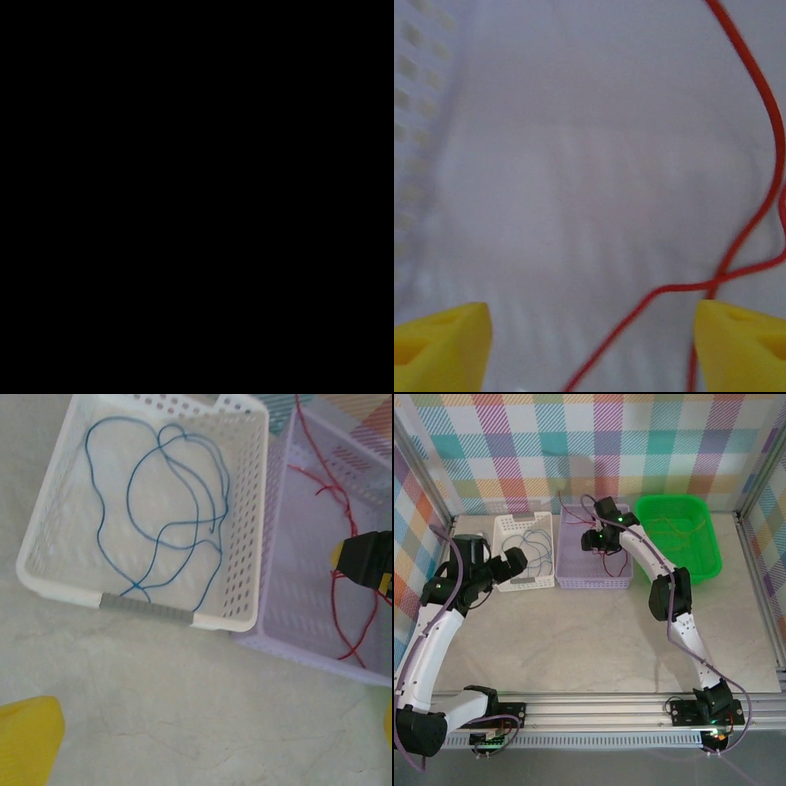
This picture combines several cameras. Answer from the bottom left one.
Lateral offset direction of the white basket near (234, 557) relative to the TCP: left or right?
Right.

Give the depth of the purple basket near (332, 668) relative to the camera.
354 mm.

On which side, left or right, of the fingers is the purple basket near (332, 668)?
Right.

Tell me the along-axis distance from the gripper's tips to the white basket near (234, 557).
297 mm.

